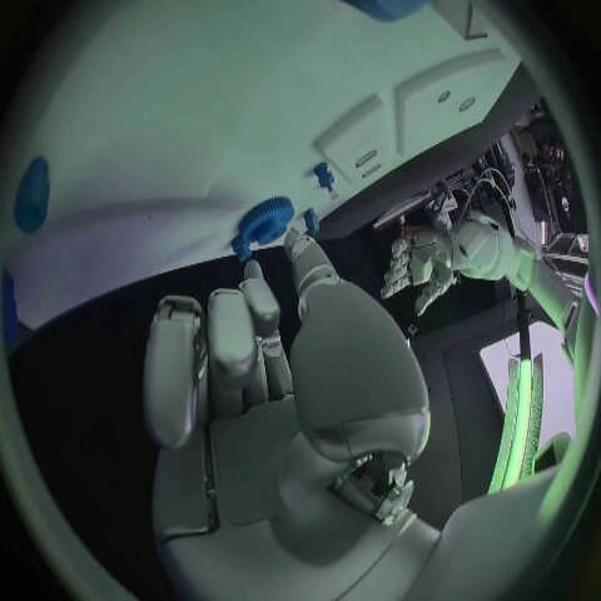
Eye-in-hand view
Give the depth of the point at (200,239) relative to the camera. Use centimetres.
~14.0 centimetres
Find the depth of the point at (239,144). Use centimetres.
~7.2 centimetres
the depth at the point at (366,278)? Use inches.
~72.3 inches
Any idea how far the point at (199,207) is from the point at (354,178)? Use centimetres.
~16.2 centimetres
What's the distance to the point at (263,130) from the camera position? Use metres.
~0.072 metres
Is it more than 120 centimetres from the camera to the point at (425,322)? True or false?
true
